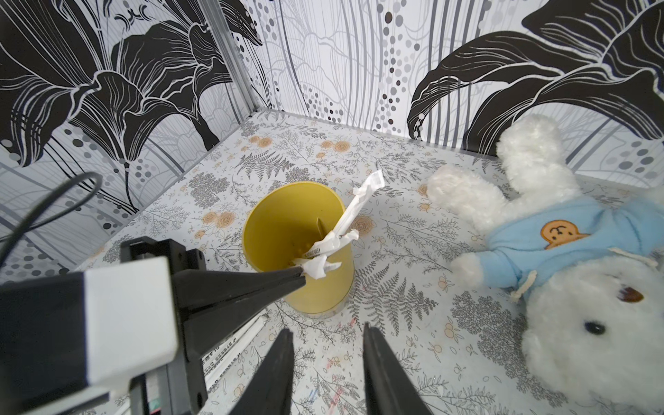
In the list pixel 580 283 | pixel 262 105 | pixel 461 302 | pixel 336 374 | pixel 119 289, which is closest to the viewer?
pixel 119 289

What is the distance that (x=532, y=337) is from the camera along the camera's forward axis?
25.5 cm

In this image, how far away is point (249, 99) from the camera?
2.484 feet

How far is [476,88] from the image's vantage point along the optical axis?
1.395 feet

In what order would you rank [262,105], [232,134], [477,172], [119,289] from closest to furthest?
1. [119,289]
2. [477,172]
3. [232,134]
4. [262,105]

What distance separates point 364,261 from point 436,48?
0.376 metres

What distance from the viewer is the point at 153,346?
6.7 centimetres

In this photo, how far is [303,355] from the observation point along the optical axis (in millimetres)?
312

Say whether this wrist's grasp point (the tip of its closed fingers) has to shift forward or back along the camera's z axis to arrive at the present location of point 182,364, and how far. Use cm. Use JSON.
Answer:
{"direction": "forward", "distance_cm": 2.3}

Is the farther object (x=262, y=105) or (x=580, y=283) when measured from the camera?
(x=262, y=105)

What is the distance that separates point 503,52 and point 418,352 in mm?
444

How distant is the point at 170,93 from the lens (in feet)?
1.941

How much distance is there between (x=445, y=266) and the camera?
0.350 meters

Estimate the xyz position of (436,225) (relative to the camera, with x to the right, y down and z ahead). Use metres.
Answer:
(0.183, 0.028, 0.392)

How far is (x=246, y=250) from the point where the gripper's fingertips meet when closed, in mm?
169

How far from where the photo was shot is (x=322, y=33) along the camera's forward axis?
1.673 feet

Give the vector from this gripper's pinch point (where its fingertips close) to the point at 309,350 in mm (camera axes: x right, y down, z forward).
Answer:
(-27, 130, 219)

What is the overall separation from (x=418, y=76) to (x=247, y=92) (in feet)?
1.751

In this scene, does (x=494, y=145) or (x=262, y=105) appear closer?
(x=494, y=145)

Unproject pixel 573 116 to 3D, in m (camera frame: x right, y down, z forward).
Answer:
(0.399, -0.139, 0.379)

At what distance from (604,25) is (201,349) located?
0.551m

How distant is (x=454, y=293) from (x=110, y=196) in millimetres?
748

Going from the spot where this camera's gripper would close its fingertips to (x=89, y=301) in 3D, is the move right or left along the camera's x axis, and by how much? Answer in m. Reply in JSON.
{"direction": "left", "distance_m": 0.066}

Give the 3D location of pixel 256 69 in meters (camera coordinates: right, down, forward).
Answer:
(-0.211, -0.379, 0.683)

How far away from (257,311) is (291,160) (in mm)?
451

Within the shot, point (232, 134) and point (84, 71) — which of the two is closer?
point (84, 71)

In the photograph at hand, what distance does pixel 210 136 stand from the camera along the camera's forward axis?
0.716 m
